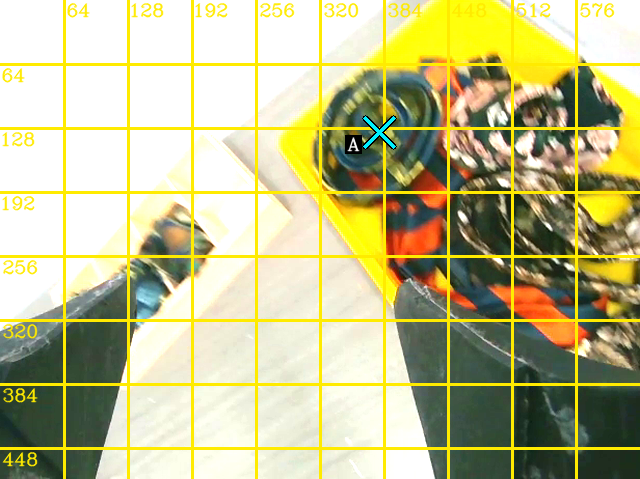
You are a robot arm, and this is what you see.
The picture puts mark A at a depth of 458 millimetres.
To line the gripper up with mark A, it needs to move 113 millimetres right.
